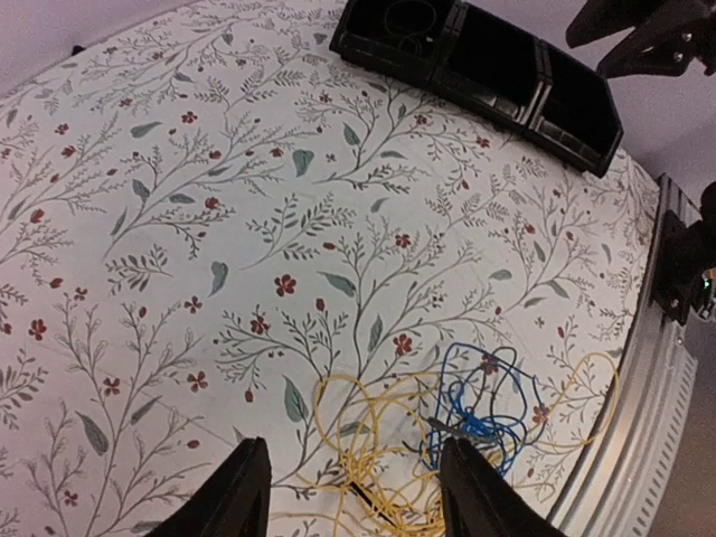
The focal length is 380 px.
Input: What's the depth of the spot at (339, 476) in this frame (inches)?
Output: Roughly 8.7in
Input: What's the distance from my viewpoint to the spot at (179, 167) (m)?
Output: Roughly 0.302m
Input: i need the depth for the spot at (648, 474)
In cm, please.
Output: Roughly 25.5cm
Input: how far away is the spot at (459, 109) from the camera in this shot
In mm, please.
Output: Roughly 421mm
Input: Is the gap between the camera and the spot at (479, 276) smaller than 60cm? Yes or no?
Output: Yes
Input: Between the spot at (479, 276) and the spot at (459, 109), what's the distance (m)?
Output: Roughly 0.224m
